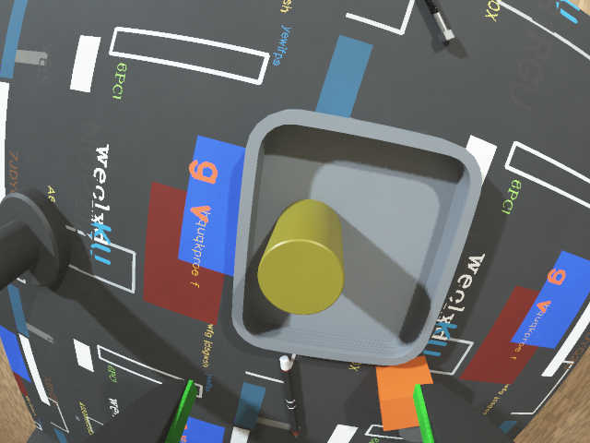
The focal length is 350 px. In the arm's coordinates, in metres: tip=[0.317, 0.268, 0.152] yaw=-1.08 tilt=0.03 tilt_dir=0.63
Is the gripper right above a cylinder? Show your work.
Cylinder: pixel (303, 259)
Where the gripper would land: (312, 283)
Offset right in the image ~ -0.004 m
Offset up in the image ~ 0.014 m
Image right, in the arm's axes = (cos(yaw), sin(yaw)) = (cos(-1.08), sin(-1.08)) = (0.471, -0.882)
Image up, in the arm's axes = (-sin(yaw), cos(yaw)) = (0.882, 0.471)
Move = offset right * image right + offset up * image up = -0.004 * (0.471, -0.882) + 0.014 * (0.882, 0.471) = (0.010, 0.010) m
Target = tip + move = (0.317, 0.268) + (0.010, 0.010) = (0.327, 0.278) m
Length of the move = sqrt(0.010**2 + 0.010**2) = 0.014 m
Lined up (within 0.02 m)? 0.014 < 0.02, so yes
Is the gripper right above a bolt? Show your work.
Bolt: pixel (440, 22)
Where the gripper would land: (312, 283)
Offset right in the image ~ 0.075 m
Offset up in the image ~ 0.138 m
Image right, in the arm's axes = (cos(yaw), sin(yaw)) = (cos(-1.08), sin(-1.08)) = (0.471, -0.882)
Image up, in the arm's axes = (-sin(yaw), cos(yaw)) = (0.882, 0.471)
Move = offset right * image right + offset up * image up = 0.075 * (0.471, -0.882) + 0.138 * (0.882, 0.471) = (0.157, -0.001) m
Target = tip + move = (0.317, 0.268) + (0.157, -0.001) = (0.474, 0.267) m
Length of the move = sqrt(0.157**2 + (-0.001)**2) = 0.157 m
Lined up (within 0.02 m)? 0.157 >= 0.02, so no
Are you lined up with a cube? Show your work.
Cube: pixel (400, 392)
Where the gripper would land: (312, 283)
Offset right in the image ~ 0.061 m
Offset up in the image ~ -0.119 m
Image right, in the arm's axes = (cos(yaw), sin(yaw)) = (cos(-1.08), sin(-1.08)) = (0.471, -0.882)
Image up, in the arm's axes = (-sin(yaw), cos(yaw)) = (0.882, 0.471)
Move = offset right * image right + offset up * image up = 0.061 * (0.471, -0.882) + (-0.119) * (0.882, 0.471) = (-0.076, -0.110) m
Target = tip + move = (0.317, 0.268) + (-0.076, -0.110) = (0.241, 0.158) m
Length of the move = sqrt((-0.076)**2 + (-0.110)**2) = 0.134 m
Lined up (within 0.02 m)? 0.134 >= 0.02, so no
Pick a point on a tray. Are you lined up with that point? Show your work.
Tray: pixel (381, 222)
Where the gripper would land: (312, 283)
Offset right in the image ~ 0.042 m
Offset up in the image ~ 0.007 m
Image right, in the arm's axes = (cos(yaw), sin(yaw)) = (cos(-1.08), sin(-1.08)) = (0.471, -0.882)
Image up, in the arm's axes = (-sin(yaw), cos(yaw)) = (0.882, 0.471)
Move = offset right * image right + offset up * image up = 0.042 * (0.471, -0.882) + 0.007 * (0.882, 0.471) = (0.026, -0.034) m
Target = tip + move = (0.317, 0.268) + (0.026, -0.034) = (0.343, 0.234) m
Length of the move = sqrt(0.026**2 + (-0.034)**2) = 0.043 m
Lined up (within 0.02 m)? 0.043 >= 0.02, so no
